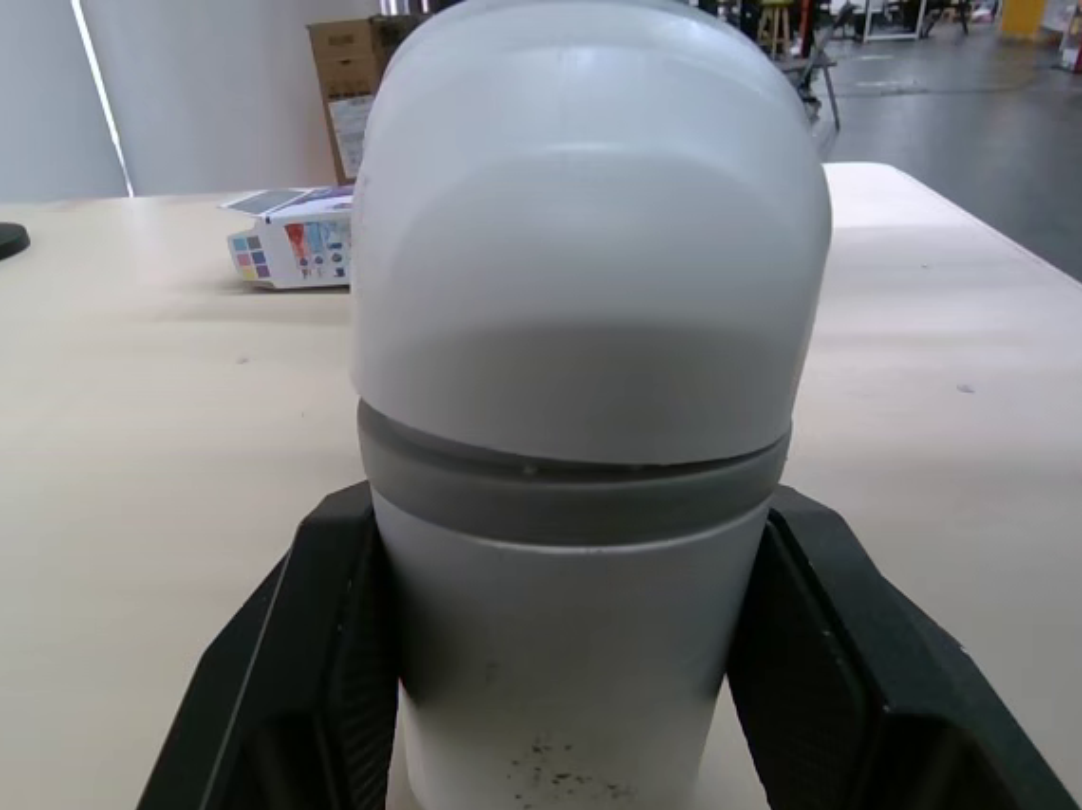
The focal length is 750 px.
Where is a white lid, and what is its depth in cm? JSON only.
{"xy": [665, 232], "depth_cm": 5.7}
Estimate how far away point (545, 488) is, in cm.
6.2
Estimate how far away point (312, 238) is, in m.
0.35
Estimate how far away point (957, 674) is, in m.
0.06
